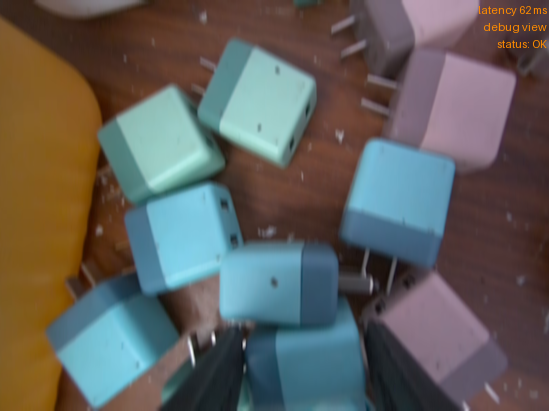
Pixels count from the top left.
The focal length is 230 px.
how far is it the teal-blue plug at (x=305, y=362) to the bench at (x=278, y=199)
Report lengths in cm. About 7.9 centimeters.
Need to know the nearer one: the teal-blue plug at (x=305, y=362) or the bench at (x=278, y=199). The teal-blue plug.
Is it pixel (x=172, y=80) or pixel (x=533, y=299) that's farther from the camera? Pixel (x=172, y=80).
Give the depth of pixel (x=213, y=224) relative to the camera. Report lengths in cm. About 11.7 centimeters.
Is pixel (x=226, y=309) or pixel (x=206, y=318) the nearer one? Pixel (x=226, y=309).
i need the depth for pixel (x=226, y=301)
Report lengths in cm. About 9.7 centimeters.
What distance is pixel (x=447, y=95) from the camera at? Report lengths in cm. About 10.1 centimeters.
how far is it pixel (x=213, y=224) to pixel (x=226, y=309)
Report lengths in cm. About 3.8 centimeters.
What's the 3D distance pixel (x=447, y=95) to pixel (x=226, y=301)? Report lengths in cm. About 13.2 centimeters.
